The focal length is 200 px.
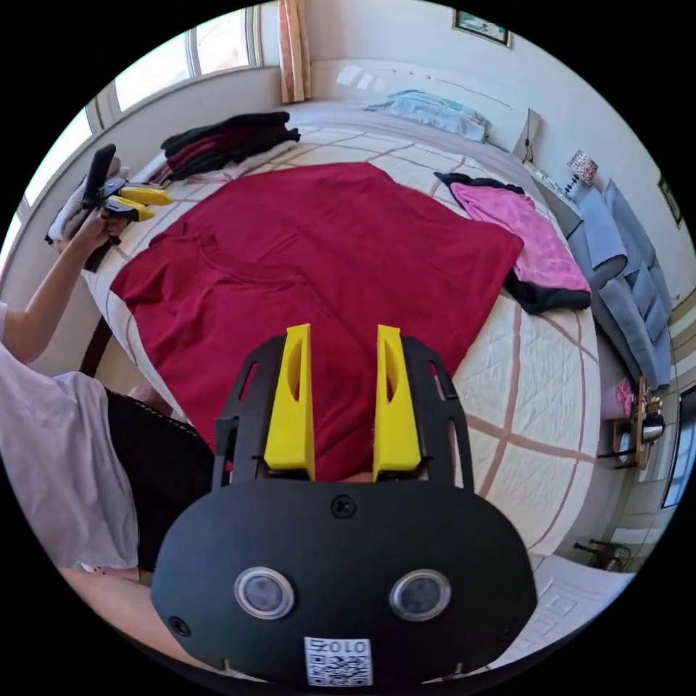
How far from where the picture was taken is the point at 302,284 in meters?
0.227

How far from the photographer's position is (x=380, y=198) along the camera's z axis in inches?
11.44

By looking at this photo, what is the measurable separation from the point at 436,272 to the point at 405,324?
9.4cm

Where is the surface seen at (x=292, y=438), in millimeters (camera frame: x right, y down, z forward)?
(-19, 30, 65)

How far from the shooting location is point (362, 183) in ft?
0.995

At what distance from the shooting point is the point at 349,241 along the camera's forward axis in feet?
0.820

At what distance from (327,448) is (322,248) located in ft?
0.778

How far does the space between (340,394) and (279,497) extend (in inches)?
5.58

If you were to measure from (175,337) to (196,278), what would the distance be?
0.092 meters

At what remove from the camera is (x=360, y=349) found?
0.202 m

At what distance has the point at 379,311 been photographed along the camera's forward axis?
21.6 cm

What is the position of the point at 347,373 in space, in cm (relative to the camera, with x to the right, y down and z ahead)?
(0.0, 1.8, 19.2)

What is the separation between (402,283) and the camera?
22.9cm

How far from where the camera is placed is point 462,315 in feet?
0.708

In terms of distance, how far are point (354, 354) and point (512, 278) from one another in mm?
271

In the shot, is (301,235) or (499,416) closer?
(499,416)

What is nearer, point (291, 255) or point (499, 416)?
point (499, 416)

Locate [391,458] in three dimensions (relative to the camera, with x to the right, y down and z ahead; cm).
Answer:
(1.5, 3.4, 6.0)

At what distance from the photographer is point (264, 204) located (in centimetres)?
28.4
